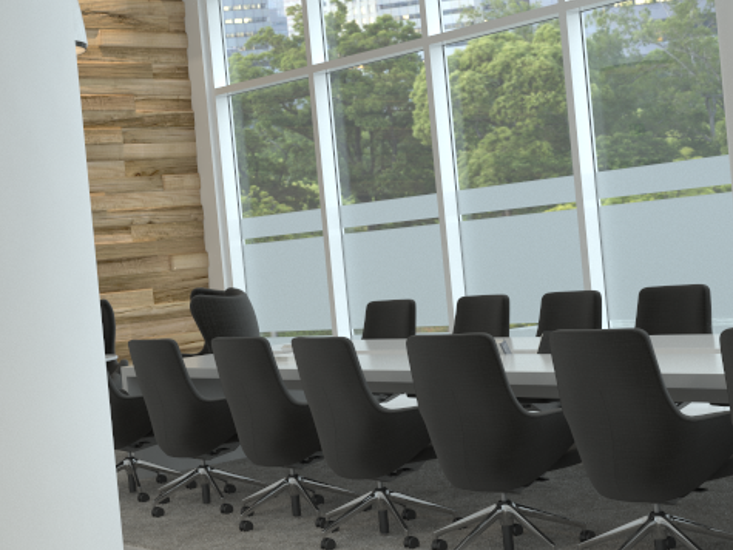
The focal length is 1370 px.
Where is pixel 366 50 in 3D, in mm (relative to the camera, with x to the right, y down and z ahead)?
(0, -2152, 13097)

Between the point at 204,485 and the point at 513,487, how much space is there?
2.54m

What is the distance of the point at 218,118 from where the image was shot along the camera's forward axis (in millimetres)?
14539

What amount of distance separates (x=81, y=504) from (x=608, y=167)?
779 centimetres

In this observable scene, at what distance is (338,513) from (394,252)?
6682 millimetres

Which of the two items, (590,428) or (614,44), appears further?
(614,44)

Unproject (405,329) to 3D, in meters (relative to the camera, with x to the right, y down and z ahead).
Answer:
(0.27, 0.38, 9.55)

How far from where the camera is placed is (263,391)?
6707mm

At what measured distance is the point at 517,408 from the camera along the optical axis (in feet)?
17.8

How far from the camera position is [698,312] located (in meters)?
7.75

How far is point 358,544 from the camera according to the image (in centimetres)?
621

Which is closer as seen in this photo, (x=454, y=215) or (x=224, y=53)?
(x=454, y=215)

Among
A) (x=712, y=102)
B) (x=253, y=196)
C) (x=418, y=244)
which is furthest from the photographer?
(x=253, y=196)

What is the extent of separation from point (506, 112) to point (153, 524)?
5.90 meters

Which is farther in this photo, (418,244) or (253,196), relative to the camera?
(253,196)

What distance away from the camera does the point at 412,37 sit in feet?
41.5

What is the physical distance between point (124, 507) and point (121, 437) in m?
0.42

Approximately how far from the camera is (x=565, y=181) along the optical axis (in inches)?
451

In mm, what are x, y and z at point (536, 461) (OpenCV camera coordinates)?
(685, 750, 5528)

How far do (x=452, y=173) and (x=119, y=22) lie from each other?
4.17 metres

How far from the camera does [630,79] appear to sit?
10.9 meters

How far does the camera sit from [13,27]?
12.9 ft

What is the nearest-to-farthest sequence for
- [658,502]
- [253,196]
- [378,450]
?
[658,502]
[378,450]
[253,196]
